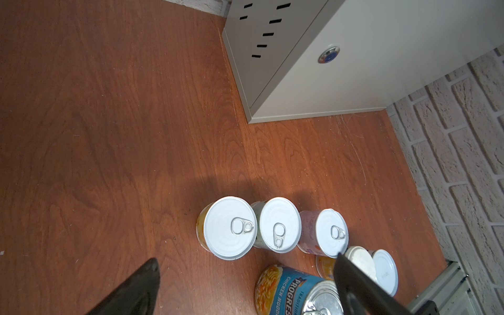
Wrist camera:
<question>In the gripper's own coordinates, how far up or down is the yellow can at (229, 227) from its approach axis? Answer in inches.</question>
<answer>Shift 3.5 in down.</answer>
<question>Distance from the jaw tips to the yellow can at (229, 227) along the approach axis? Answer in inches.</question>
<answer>Looks like 4.5 in.</answer>
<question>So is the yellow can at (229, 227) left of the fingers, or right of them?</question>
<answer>Looks like left.</answer>
